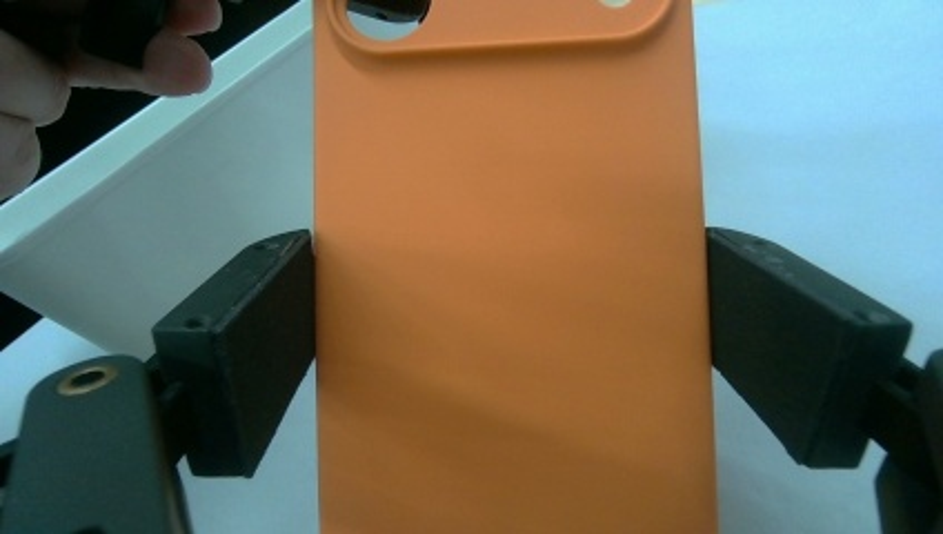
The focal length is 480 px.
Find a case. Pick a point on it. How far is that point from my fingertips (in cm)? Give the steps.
Where the fingertips would meet: at (508, 304), depth ≈ 11.2 cm
Case: at (512, 277), depth ≈ 8.9 cm
Forward = object depth - fingertip depth = 8.9 - 11.2 = -2.3 cm
Right of the fingertips ≈ -0.1 cm
Down from the fingertips ≈ -0.7 cm
Total distance = √(forward² + right² + down²) = √((-2.3)² + (-0.1)² + (-0.7)²) = 2.4 cm
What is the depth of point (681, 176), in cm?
9.1
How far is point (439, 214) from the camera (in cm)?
9.2
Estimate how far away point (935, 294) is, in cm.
13.0
